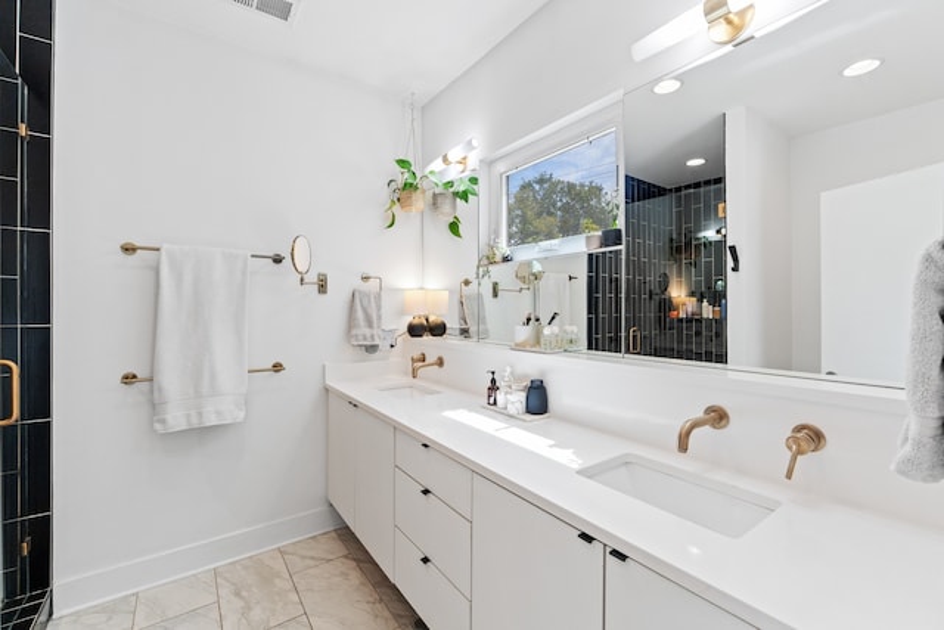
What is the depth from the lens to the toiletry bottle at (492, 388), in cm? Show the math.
Opposite edges: (494, 370), (491, 406)
Real size across the view ≈ 16.0 cm
Size in pixels = √((494 - 491)² + (406 - 370)²) = 36 px
Focal length ≈ 430 px
Distance from the camera = focal length × real size / size in pixels = 430 × 16.0 / 36 = 191.1 cm
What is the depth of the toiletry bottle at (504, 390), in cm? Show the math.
Opposite edges: (509, 366), (500, 409)
Real size across the view ≈ 18.8 cm
Size in pixels = √((509 - 500)² + (409 - 366)²) = 44 px
Distance from the camera = focal length × real size / size in pixels = 430 × 18.8 / 44 = 183.7 cm
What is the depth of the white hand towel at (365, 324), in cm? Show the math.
Opposite edges: (366, 286), (366, 352)
Real size across the view ≈ 38.3 cm
Size in pixels = 352 - 286 = 66 px
Distance from the camera = focal length × real size / size in pixels = 430 × 38.3 / 66 = 249.5 cm
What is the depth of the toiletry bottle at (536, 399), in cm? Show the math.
Opposite edges: (536, 378), (536, 415)
Real size across the view ≈ 14.9 cm
Size in pixels = 415 - 378 = 37 px
Distance from the camera = focal length × real size / size in pixels = 430 × 14.9 / 37 = 173.2 cm
